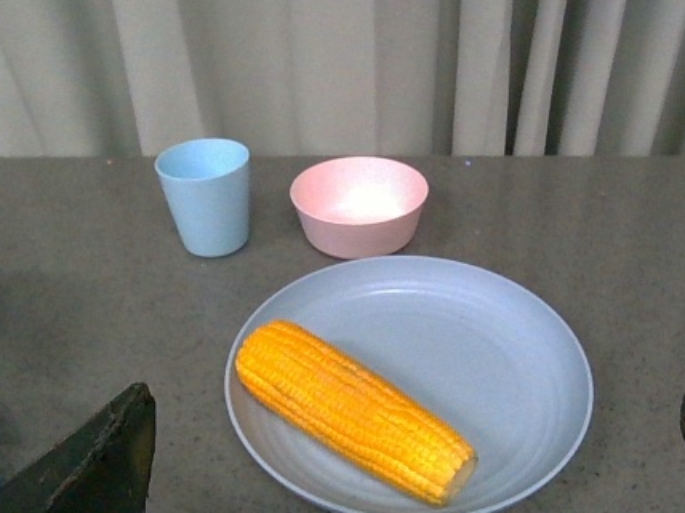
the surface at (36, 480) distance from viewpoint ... 7.6 cm
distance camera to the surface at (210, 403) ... 42.1 cm
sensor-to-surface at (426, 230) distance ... 59.5 cm
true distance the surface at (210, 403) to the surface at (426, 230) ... 26.9 cm
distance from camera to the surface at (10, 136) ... 75.2 cm
